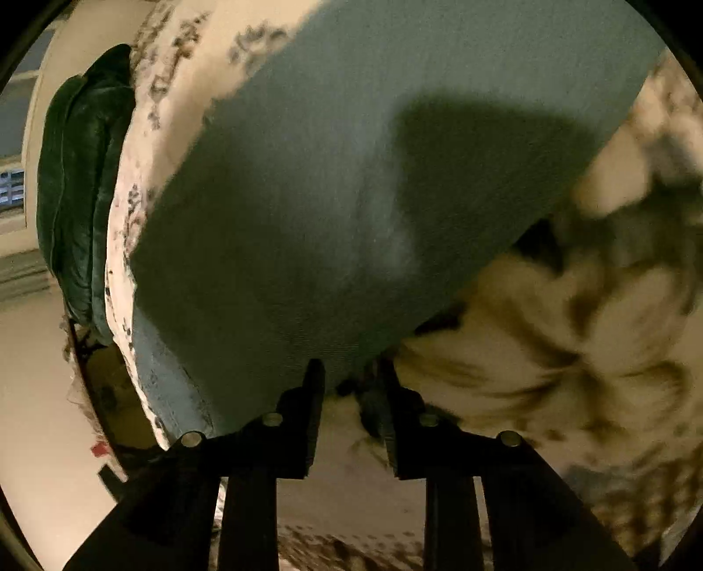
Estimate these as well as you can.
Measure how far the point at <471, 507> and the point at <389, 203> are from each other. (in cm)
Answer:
~13.4cm
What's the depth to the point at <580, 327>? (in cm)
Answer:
~10.3cm
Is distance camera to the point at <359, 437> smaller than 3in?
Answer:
no
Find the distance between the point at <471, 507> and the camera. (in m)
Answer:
~0.042m
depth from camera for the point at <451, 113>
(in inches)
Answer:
~4.4in
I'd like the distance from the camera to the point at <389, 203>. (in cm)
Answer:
~13.5cm
